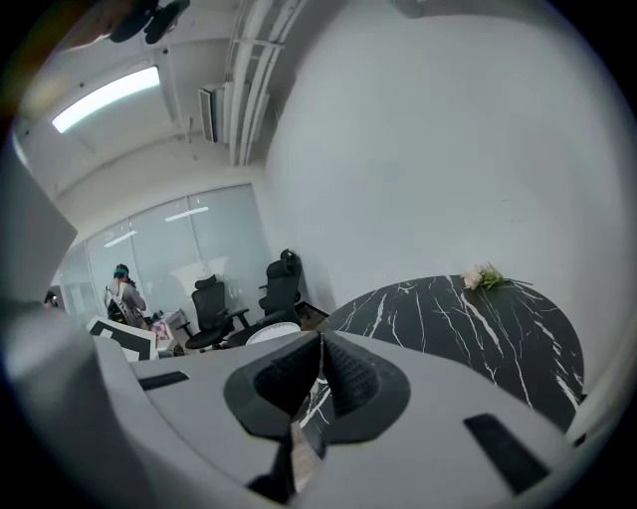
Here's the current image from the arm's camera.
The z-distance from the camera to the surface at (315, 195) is 1.4 m.
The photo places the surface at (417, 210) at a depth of 0.7 m.
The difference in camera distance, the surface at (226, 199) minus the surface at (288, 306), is 0.8 m.
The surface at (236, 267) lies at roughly 2.3 m from the camera.
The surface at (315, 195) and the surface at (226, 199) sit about 1.8 m from each other.
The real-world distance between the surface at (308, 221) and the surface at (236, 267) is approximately 1.5 m.
